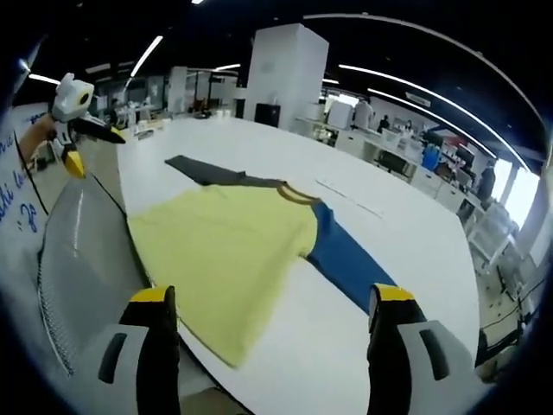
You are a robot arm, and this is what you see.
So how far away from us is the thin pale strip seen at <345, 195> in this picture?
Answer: 58.0 cm
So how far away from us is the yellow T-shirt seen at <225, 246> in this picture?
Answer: 32.5 cm
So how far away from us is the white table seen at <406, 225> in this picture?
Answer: 48.9 cm
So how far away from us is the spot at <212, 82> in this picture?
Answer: 508.7 cm
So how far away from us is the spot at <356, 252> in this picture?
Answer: 36.1 cm
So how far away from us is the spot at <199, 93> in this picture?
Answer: 528.9 cm
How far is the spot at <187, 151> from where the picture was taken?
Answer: 71.8 cm
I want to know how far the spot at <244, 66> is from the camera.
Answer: 290.6 cm
